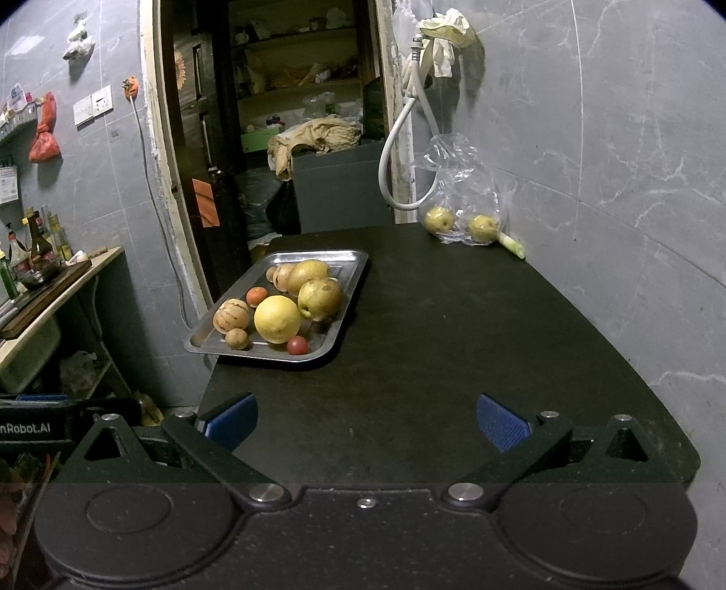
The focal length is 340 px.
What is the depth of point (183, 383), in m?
1.262
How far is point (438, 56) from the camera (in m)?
0.623
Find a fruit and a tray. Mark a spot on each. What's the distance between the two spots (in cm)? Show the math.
Fruit: pixel (278, 320), depth ~ 37.4 cm
Tray: pixel (258, 349), depth ~ 39.6 cm
Offset in the image plane ~ 4.8 cm
Depth offset = 39.6 - 37.4 = 2.2 cm
Straight-line distance = sqrt(offset in the image plane**2 + depth offset**2) = sqrt(4.8**2 + 2.2**2) = 5.3 cm
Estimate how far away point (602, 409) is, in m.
0.263
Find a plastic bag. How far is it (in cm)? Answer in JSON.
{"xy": [462, 205], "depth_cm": 60.9}
